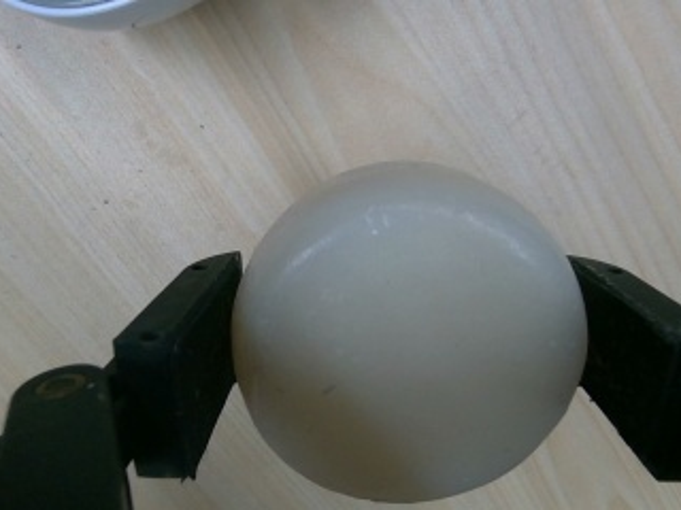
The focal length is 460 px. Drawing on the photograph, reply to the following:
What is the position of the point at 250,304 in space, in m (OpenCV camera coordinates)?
(-0.016, 0.009, 0.081)

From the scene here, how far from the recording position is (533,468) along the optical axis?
0.664 ft

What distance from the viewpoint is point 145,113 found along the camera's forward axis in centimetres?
15.9

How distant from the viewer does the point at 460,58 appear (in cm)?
15.9

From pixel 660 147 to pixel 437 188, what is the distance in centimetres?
14.5

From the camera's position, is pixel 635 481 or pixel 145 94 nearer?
pixel 145 94

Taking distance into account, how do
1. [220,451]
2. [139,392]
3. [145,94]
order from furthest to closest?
[220,451]
[145,94]
[139,392]

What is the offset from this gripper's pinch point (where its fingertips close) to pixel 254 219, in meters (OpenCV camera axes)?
(-0.045, -0.019, 0.057)

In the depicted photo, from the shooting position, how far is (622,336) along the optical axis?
0.249 feet

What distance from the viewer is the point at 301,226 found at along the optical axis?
0.08 m

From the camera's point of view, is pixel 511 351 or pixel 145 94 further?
pixel 145 94

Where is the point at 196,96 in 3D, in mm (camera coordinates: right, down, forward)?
(-49, -54, 159)

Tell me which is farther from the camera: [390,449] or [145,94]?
[145,94]

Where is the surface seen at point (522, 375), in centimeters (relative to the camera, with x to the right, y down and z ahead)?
(3.1, 2.1, 7.8)

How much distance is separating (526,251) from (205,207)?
4.83 inches

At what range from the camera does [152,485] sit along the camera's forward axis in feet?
0.63

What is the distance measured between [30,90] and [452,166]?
0.476 feet

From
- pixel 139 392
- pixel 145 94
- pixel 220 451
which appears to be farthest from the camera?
pixel 220 451

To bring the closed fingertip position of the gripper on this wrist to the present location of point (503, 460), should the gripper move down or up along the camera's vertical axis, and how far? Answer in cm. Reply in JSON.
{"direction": "down", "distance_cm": 3.1}

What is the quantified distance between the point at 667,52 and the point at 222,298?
7.09 inches

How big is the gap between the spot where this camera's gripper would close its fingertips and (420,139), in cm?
7.3

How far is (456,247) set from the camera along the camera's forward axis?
2.86 inches

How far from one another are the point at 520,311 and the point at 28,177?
166 mm

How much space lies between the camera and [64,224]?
0.545ft

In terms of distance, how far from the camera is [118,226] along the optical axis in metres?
0.17

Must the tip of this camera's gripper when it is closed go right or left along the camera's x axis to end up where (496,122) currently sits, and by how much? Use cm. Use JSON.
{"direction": "right", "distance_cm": 4.3}

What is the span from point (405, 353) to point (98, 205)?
0.441 feet
